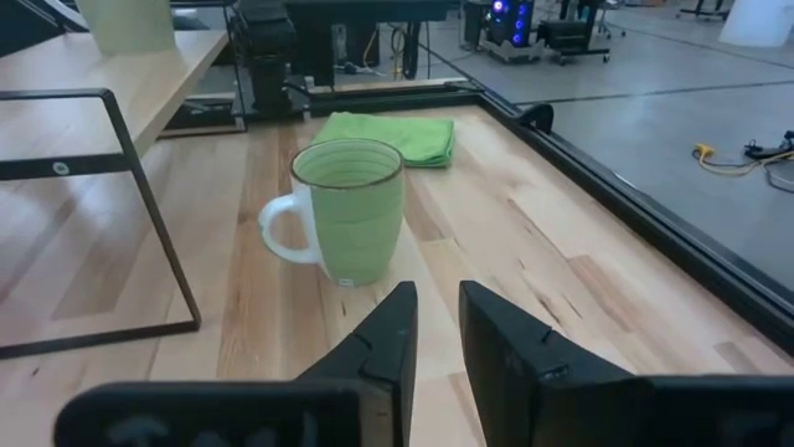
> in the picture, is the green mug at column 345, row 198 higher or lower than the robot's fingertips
In the picture, the green mug at column 345, row 198 appears higher than the robot's fingertips.
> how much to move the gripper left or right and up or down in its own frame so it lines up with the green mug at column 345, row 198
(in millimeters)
The gripper should go 48 millimeters to the left and 26 millimeters down.
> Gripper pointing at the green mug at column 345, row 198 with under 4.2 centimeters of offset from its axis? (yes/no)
No
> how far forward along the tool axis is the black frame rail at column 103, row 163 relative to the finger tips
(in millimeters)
The black frame rail at column 103, row 163 is 125 millimeters ahead.
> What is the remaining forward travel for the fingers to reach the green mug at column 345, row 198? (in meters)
The green mug at column 345, row 198: 0.176 meters.
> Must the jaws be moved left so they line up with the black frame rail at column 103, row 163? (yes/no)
Yes
